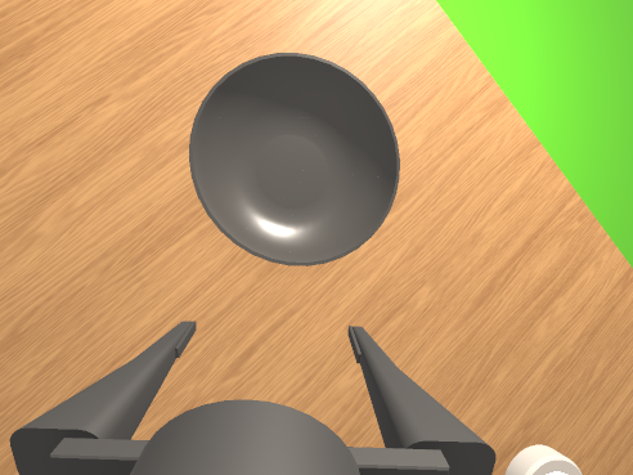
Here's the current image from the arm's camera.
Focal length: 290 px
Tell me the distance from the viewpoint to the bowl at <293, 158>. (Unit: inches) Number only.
11.2
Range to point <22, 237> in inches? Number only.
8.7
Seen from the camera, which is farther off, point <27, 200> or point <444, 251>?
point <444, 251>
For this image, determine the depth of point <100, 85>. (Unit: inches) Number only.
9.6
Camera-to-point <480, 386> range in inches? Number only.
13.1
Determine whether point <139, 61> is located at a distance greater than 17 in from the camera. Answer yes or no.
No.
